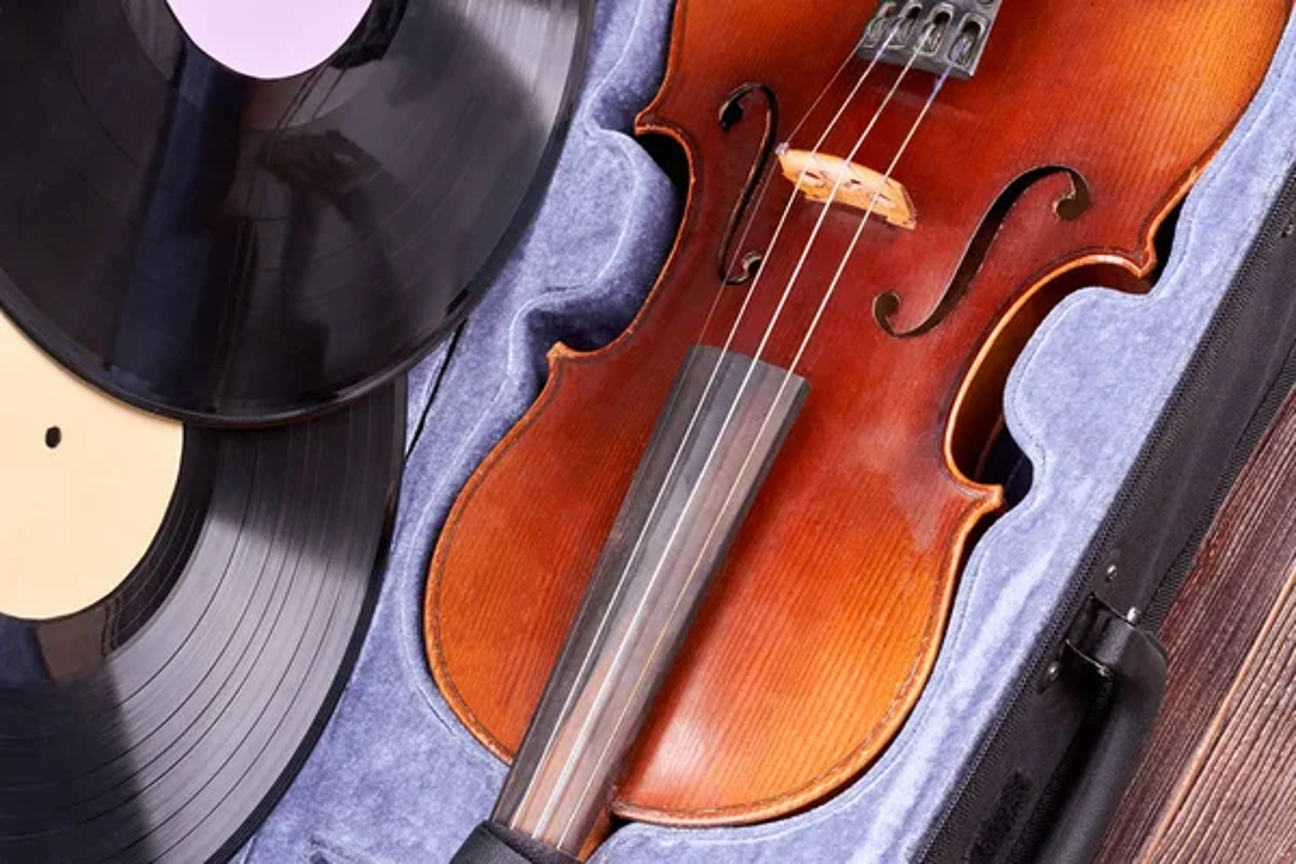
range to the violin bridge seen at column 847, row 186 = 63.4 centimeters
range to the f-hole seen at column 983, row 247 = 62.8 centimeters
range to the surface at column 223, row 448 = 63.3 centimeters
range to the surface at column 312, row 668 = 66.2 centimeters
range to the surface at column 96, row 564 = 59.4 centimeters
